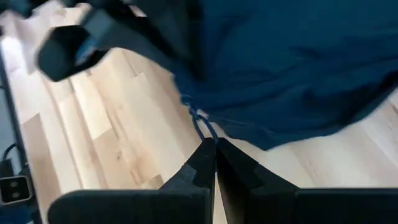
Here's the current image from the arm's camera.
Guess how far the spot at pixel (344, 63) is from the lens. 9.4 in
Guess how far the spot at pixel (265, 158) is from the lens. 10.6 in
Guess how far the spot at pixel (97, 106) is from the lens. 14.1 in
Guess how far the spot at pixel (359, 77) is from the lens. 9.4 in
Guess how far the spot at pixel (175, 50) is from the lens. 6.1 in
Guess how far the spot at pixel (372, 93) is from the lens. 9.5 in
